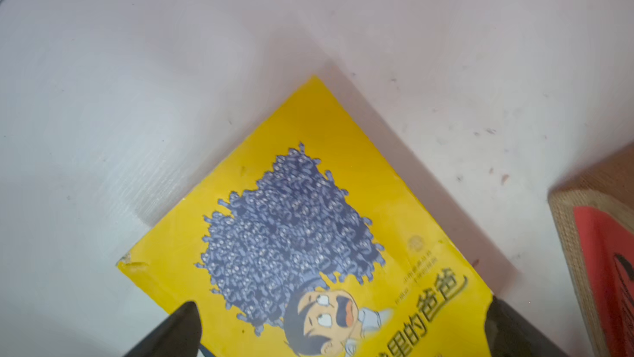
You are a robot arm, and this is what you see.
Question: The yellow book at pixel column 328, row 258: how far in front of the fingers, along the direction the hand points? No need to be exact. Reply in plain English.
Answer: The axial distance from the jaws to the yellow book at pixel column 328, row 258 is 0.06 metres.

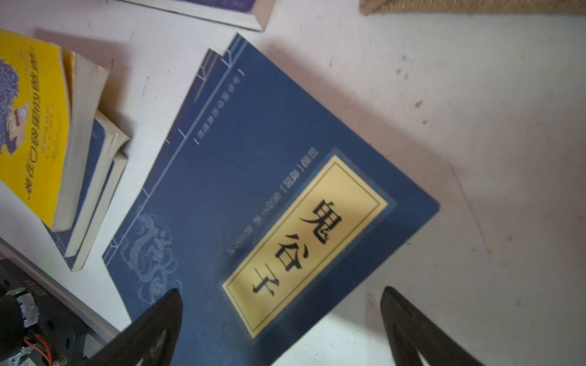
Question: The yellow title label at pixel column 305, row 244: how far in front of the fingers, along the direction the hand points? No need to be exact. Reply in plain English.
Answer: The axial distance from the jaws to the yellow title label at pixel column 305, row 244 is 0.02 metres.

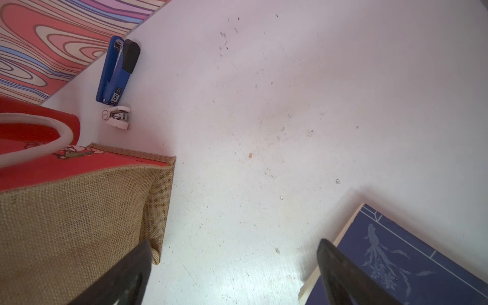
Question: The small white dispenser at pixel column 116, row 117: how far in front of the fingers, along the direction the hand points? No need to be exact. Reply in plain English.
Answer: The axial distance from the jaws to the small white dispenser at pixel column 116, row 117 is 0.32 metres.

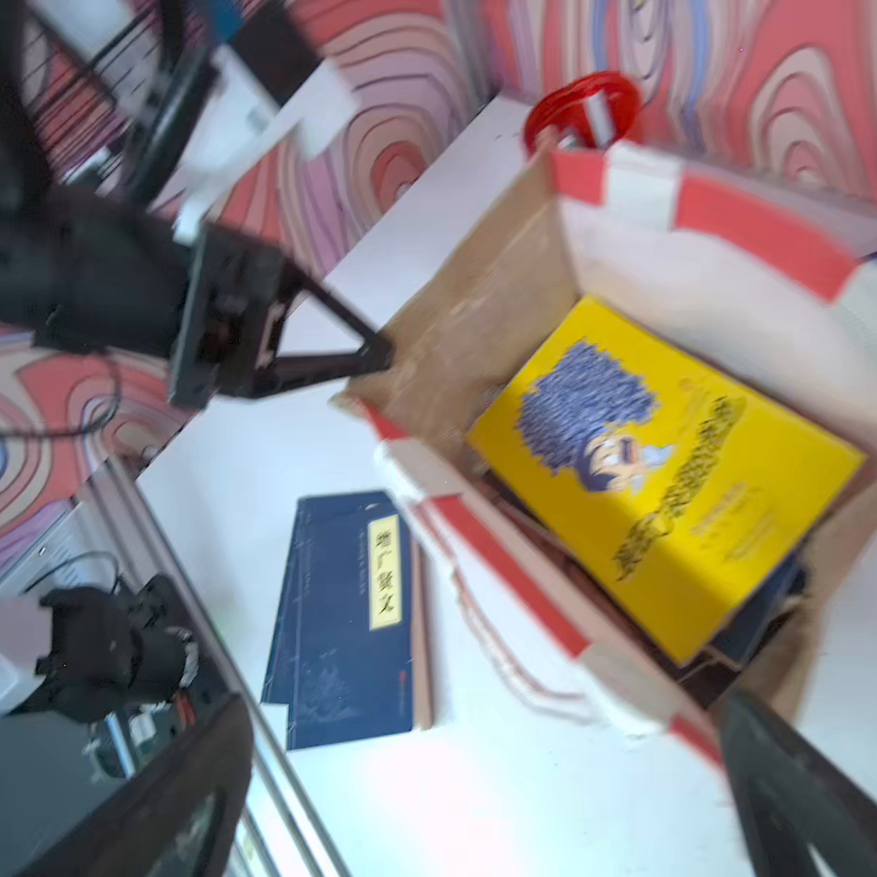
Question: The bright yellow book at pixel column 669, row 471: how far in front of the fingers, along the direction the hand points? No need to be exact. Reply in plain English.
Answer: The axial distance from the jaws to the bright yellow book at pixel column 669, row 471 is 0.21 metres.

